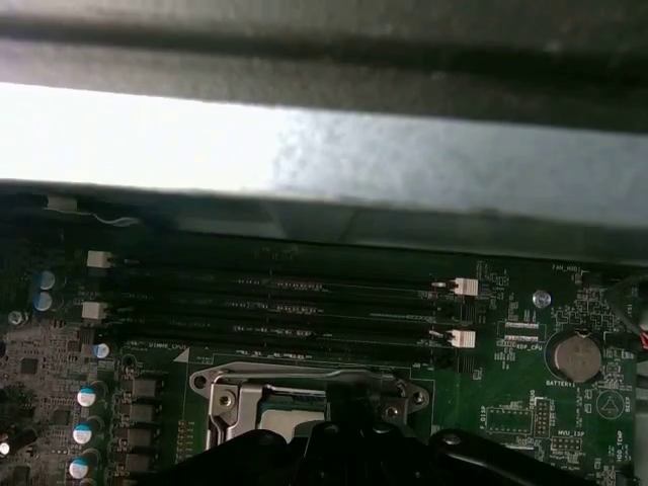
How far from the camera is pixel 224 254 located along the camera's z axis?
6.91 inches

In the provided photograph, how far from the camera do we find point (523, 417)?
17.3cm

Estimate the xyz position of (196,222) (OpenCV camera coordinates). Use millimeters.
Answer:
(-50, -10, 160)

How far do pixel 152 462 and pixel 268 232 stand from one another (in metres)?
0.108

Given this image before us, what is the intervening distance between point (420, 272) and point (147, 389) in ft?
0.410

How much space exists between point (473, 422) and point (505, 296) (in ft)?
0.186

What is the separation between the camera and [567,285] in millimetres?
177

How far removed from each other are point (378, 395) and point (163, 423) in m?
0.093

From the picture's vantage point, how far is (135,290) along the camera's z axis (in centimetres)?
17.1

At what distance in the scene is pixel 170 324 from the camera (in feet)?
0.568

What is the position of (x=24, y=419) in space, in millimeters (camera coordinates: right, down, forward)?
(-127, 74, 170)

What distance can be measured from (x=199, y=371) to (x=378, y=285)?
0.085 meters

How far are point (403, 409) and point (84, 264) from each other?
0.497 ft

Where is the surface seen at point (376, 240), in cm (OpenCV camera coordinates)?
(2.2, -0.3, 16.4)

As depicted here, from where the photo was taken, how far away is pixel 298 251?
0.576 ft

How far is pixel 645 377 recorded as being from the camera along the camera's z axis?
0.183 m

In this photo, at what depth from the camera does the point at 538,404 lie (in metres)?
0.174

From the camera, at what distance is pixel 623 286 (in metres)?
0.176
